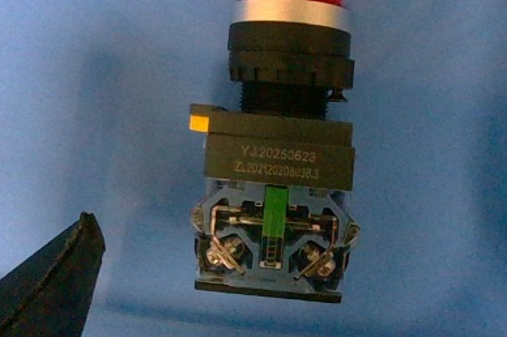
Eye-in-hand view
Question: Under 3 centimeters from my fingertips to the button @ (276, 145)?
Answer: yes

